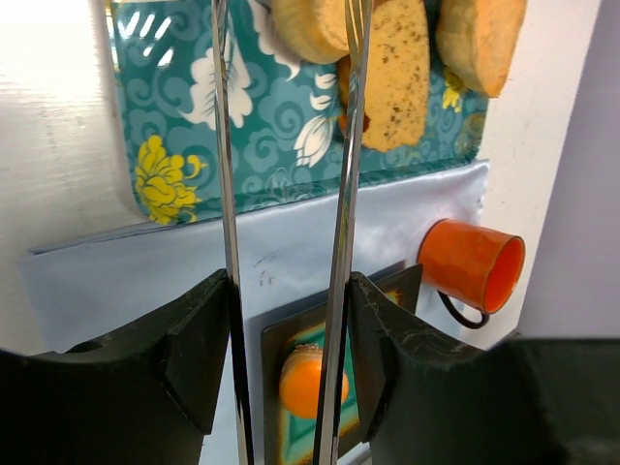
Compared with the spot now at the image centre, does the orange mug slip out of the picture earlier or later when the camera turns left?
earlier
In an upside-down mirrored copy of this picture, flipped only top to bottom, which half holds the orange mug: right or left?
right
